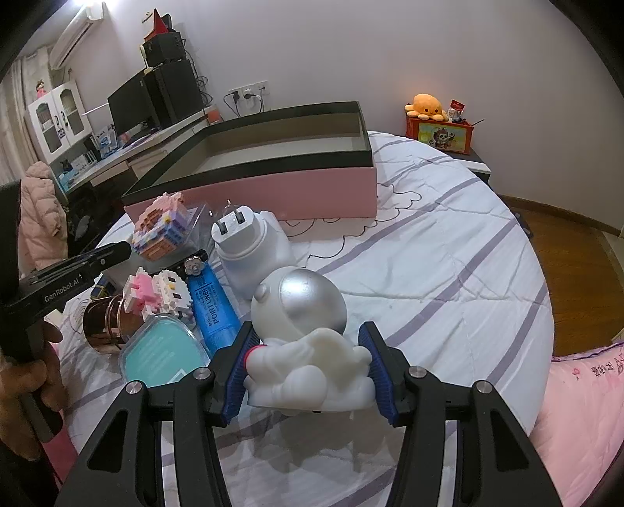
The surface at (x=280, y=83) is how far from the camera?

Somewhere near 103.4 cm.

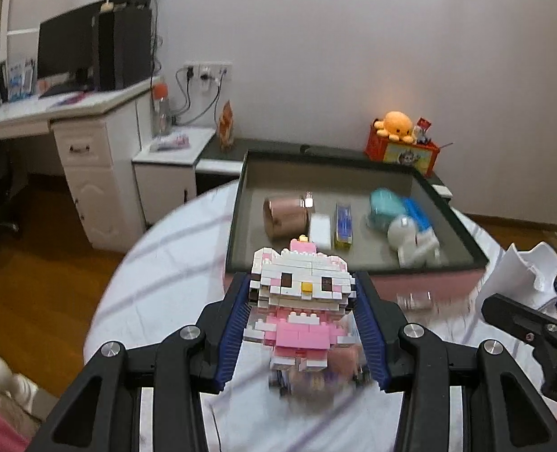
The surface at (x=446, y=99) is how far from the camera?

Somewhere near 118.7 cm.

